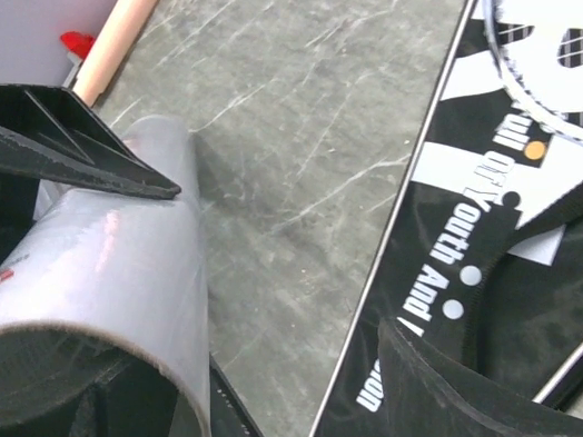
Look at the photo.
For alignment with the black white-lettered racket bag at (x=536, y=252), is a left correction of the hand required?
A: No
B: Yes
A
Along the tool's pointing axis, how far past the tip is the black white-lettered racket bag at (x=536, y=252)?
A: 16.5 cm
B: 10.8 cm
B
